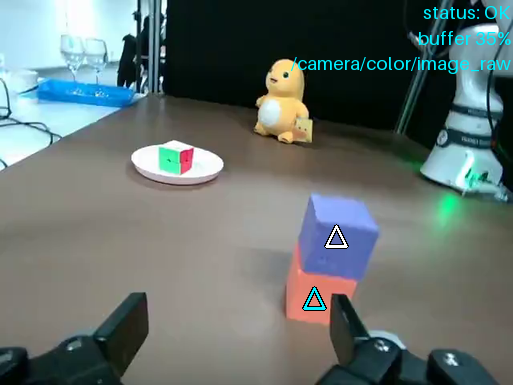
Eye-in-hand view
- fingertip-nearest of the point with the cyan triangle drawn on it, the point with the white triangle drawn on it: The point with the white triangle drawn on it.
